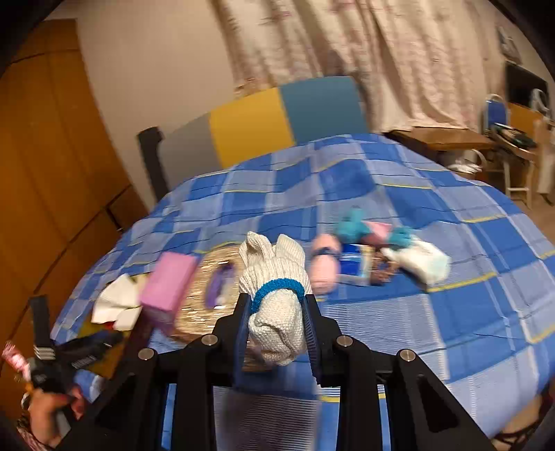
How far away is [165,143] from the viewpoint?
1034 millimetres

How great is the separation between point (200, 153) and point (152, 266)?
71.3cm

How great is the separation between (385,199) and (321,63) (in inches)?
37.39

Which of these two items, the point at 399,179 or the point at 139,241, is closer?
the point at 399,179

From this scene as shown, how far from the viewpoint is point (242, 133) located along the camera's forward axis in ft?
3.10

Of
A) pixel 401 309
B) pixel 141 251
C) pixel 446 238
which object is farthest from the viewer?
pixel 141 251

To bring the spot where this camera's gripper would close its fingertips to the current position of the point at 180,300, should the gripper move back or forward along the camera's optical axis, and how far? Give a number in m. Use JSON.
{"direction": "forward", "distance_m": 0.134}

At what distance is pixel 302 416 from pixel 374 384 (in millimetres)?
210

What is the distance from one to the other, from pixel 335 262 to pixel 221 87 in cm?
123.4

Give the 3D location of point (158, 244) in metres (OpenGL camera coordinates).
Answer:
(-0.410, -0.006, -0.664)

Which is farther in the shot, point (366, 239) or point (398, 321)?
point (366, 239)

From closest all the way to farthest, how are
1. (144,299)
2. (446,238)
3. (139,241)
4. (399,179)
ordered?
(144,299) < (446,238) < (399,179) < (139,241)

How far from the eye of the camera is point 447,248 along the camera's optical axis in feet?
1.02

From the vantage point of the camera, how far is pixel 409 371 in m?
0.06

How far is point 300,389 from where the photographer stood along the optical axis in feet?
0.71

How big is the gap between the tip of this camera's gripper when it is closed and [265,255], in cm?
3.2

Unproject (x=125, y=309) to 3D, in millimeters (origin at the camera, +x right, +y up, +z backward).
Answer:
(-379, -169, -418)

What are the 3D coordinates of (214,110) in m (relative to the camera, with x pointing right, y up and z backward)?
(-0.328, 0.708, -0.950)

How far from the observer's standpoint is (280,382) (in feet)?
0.76

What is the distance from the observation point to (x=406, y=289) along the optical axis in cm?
29.1

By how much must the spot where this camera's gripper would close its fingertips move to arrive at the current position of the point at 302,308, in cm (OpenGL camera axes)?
(1.4, 0.0, 1.5)

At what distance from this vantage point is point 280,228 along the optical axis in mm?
501

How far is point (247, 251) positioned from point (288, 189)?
580mm

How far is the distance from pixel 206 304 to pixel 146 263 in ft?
1.55

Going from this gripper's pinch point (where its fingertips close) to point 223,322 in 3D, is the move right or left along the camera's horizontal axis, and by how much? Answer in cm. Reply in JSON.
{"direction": "left", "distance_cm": 2.5}

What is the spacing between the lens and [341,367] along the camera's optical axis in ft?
0.22

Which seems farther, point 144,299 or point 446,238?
point 446,238
